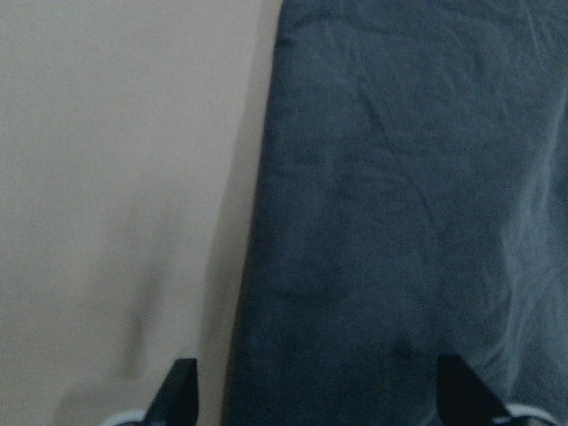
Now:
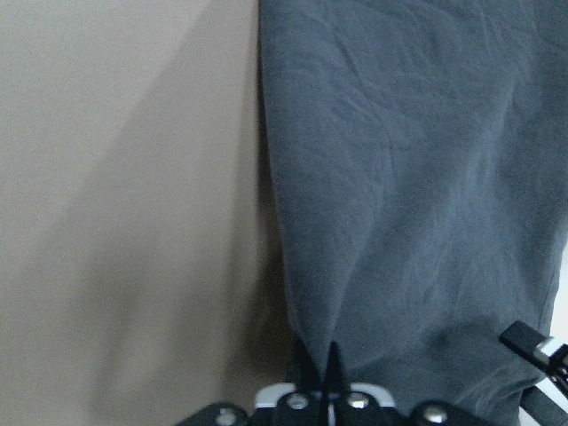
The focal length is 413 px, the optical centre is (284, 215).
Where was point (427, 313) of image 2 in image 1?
hidden
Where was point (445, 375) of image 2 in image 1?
out of view
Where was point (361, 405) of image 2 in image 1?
out of view
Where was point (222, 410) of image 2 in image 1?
on the gripper
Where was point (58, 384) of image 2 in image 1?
out of view
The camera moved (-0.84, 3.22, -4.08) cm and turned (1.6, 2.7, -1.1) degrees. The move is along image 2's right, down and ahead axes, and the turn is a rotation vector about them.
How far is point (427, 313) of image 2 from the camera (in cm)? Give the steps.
Same point in image 1: hidden, so can't triangulate
Depth ≈ 22.5 cm
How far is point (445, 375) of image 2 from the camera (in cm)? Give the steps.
Same point in image 1: out of view, so can't triangulate
Depth ≈ 22.7 cm
